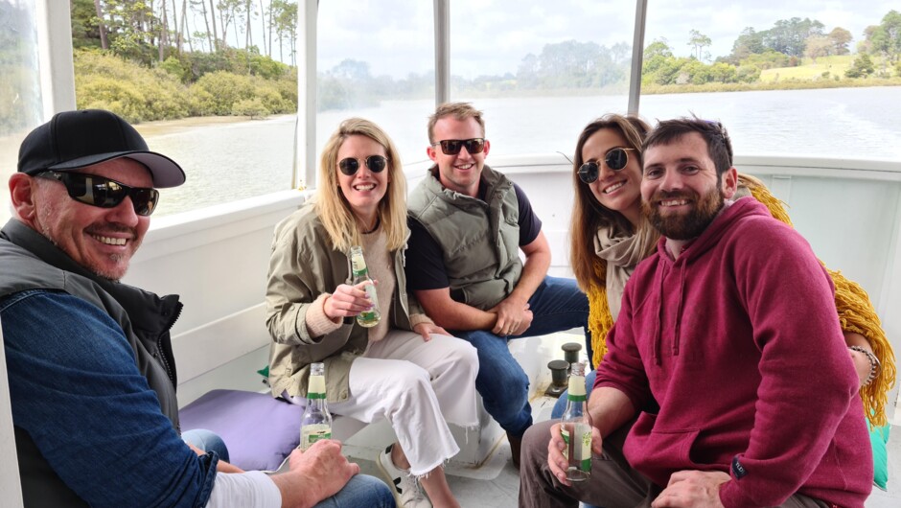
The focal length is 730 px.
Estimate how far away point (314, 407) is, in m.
2.02
